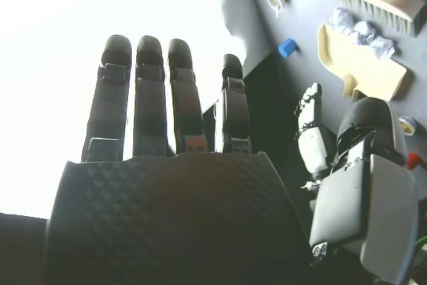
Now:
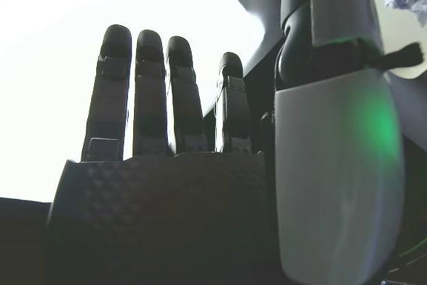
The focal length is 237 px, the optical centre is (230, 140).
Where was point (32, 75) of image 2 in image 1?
[21, 72]
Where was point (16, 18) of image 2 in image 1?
[17, 14]
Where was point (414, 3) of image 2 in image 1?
[372, 40]
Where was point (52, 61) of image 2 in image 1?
[45, 60]
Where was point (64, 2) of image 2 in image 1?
[67, 6]
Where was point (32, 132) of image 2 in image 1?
[9, 130]
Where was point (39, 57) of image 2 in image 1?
[32, 54]
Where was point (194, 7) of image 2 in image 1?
[186, 26]
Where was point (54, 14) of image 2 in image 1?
[55, 16]
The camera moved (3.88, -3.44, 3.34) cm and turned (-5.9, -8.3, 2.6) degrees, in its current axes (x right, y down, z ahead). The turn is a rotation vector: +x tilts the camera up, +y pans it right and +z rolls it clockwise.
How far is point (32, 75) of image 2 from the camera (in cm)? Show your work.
Same point in image 1: (21, 72)
Lens distortion: too large to triangulate
Estimated depth ≈ 42.5 cm
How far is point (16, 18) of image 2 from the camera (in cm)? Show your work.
Same point in image 1: (17, 14)
Lens distortion: too large to triangulate
Estimated depth ≈ 35.8 cm
